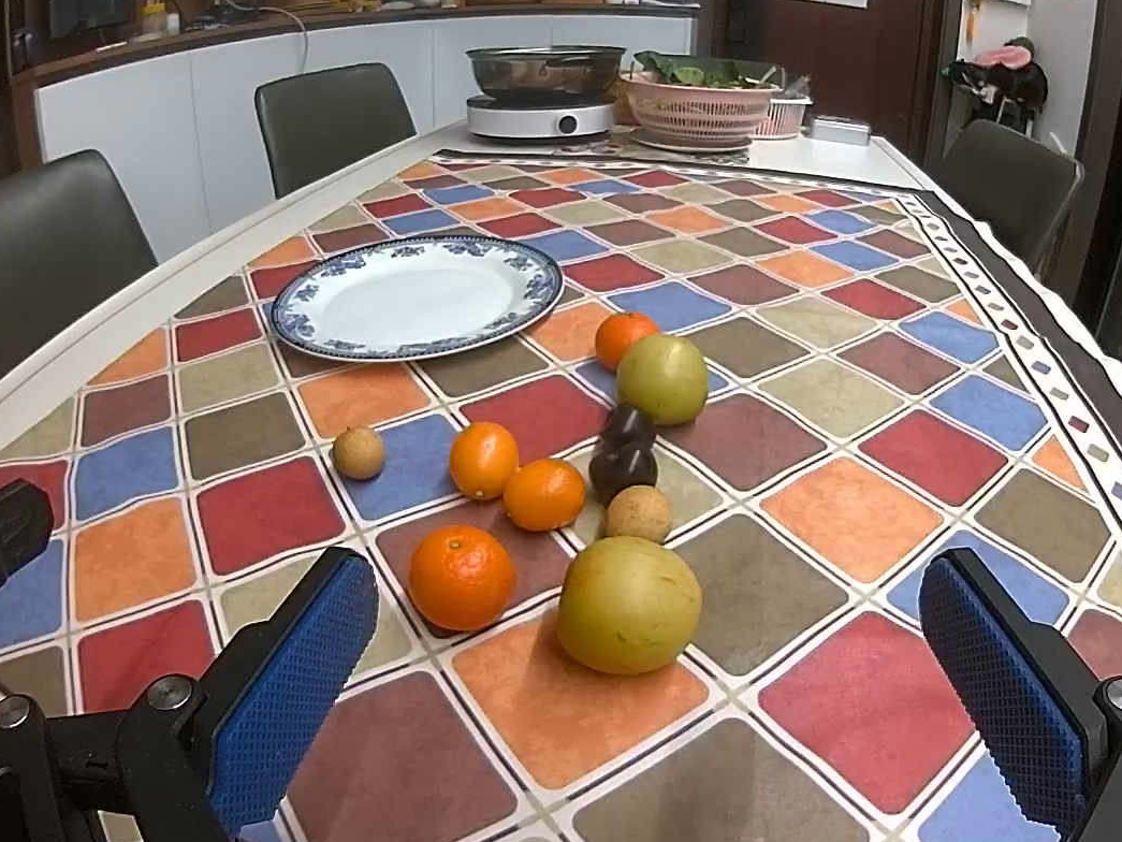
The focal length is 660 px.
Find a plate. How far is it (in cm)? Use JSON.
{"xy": [409, 298], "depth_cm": 46.9}
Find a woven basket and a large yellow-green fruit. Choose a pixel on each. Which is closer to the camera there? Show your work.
Woven basket: at (678, 113), depth ≈ 91.3 cm
Large yellow-green fruit: at (629, 598), depth ≈ 19.7 cm
Comparison: 19.7 < 91.3
Closer to the camera: large yellow-green fruit
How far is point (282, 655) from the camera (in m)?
0.073
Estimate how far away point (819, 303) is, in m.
0.501
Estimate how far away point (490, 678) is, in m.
0.208
